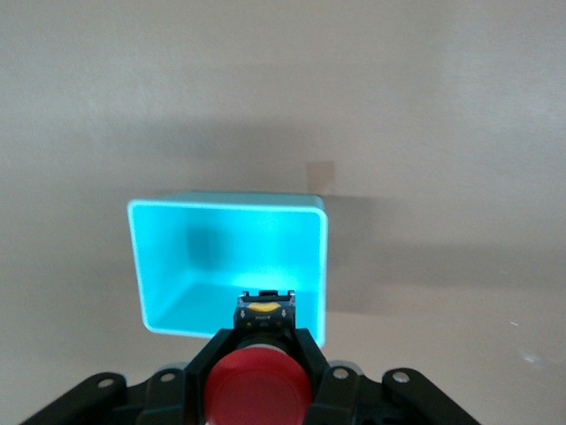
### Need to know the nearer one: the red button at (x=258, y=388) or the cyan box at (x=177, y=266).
The red button is closest.

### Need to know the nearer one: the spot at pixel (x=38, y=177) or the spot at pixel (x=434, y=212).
The spot at pixel (x=434, y=212) is closest.

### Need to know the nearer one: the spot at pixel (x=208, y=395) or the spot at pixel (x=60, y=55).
The spot at pixel (x=208, y=395) is closest.

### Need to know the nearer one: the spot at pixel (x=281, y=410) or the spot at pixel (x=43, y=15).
The spot at pixel (x=281, y=410) is closest.

